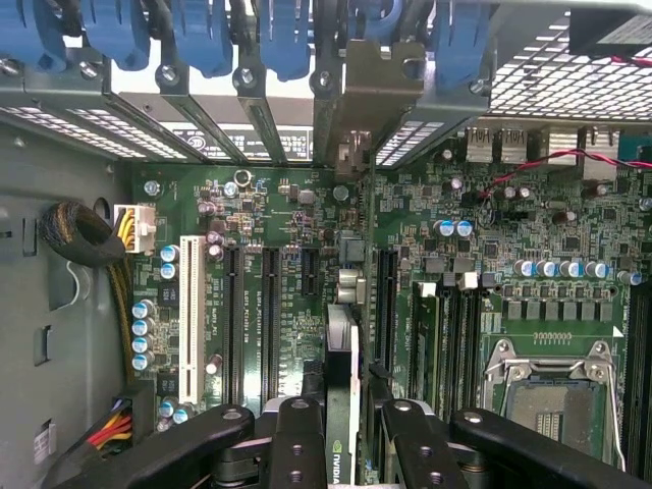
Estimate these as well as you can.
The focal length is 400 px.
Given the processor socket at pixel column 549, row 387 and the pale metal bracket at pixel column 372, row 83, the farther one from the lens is the processor socket.
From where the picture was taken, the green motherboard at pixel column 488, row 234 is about 21.9 cm away.
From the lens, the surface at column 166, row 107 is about 11.8 cm away.
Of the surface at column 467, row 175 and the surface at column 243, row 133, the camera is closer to the surface at column 243, row 133.
